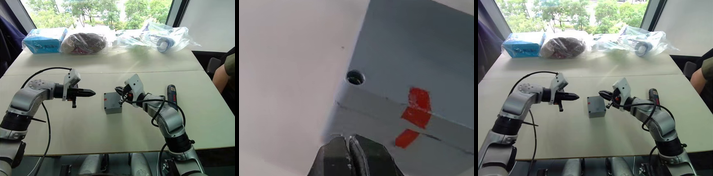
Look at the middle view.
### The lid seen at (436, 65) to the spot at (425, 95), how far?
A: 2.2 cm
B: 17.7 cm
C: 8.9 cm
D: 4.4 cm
A

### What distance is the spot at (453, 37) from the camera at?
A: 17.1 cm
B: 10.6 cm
A

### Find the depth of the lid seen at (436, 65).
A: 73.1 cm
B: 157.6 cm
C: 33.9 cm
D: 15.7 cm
D

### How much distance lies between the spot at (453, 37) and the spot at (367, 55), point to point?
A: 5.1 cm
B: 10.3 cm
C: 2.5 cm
A

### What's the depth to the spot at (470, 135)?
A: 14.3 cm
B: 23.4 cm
A

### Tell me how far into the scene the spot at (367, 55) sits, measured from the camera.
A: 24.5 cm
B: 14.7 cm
B

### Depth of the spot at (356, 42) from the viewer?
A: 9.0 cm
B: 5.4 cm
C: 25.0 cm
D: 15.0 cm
D

